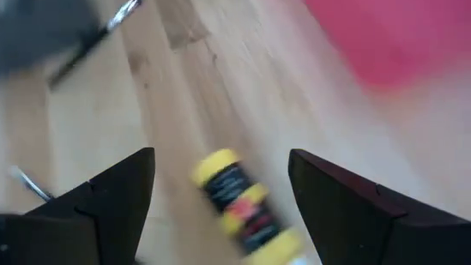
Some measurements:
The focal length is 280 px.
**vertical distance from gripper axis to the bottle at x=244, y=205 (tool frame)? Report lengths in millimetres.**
Move 65mm down.

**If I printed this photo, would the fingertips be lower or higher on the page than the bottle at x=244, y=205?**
In the photo, the fingertips appear higher than the bottle at x=244, y=205.

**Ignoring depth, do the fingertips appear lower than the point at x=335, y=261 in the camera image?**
No.

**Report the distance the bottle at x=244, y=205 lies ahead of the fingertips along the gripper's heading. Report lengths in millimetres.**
About 53mm along the axis.

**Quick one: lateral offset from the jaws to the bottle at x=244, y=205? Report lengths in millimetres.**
It's 20mm right.

